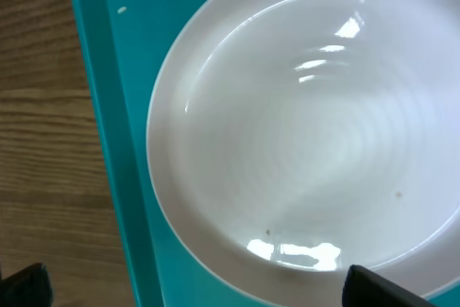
Q: Which way, up or down in its own camera frame, should the end effector shift to point directly at the plate at <323, 132>?
A: In the camera picture, the vertical way to aim at the plate at <323, 132> is up.
Q: How far must you still advance to be level with the plate at <323, 132>?
A: Depth-wise, along the approach, the plate at <323, 132> lies in front of the fingers by 9.1 centimetres.
Q: Which direction, left or right, aligns the end effector with the plate at <323, 132>?
A: To grasp the plate at <323, 132>, the jaws have to slide right.
